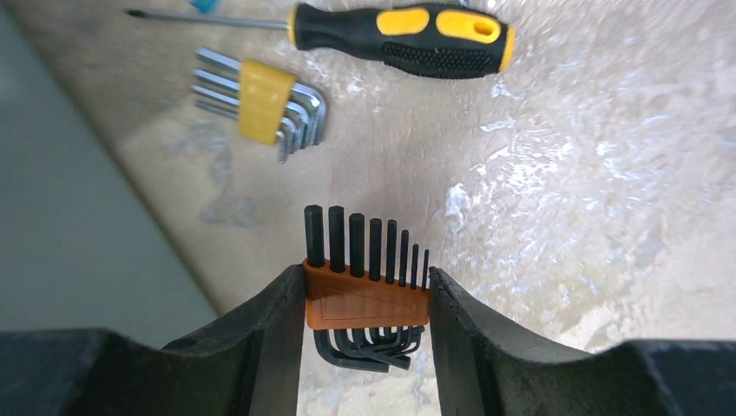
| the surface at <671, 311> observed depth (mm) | 192 |
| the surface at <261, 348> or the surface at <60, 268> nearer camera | surface at <261, 348> |
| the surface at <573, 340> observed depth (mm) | 204 |
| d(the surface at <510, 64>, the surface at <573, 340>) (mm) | 149 |
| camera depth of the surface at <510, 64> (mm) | 156 |
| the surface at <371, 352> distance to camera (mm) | 154 |
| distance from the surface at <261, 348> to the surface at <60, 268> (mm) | 206 |
